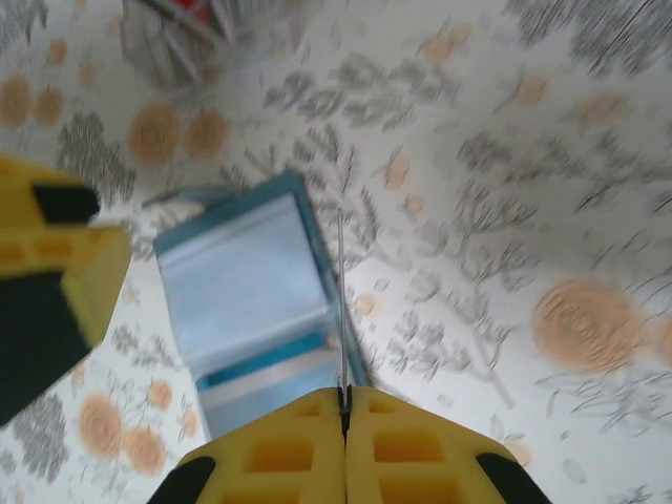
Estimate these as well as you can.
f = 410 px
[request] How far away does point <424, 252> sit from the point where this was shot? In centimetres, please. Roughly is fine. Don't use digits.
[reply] twenty centimetres
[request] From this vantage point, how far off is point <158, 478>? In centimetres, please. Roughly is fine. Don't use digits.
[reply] twenty-five centimetres
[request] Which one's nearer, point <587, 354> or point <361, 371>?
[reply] point <587, 354>
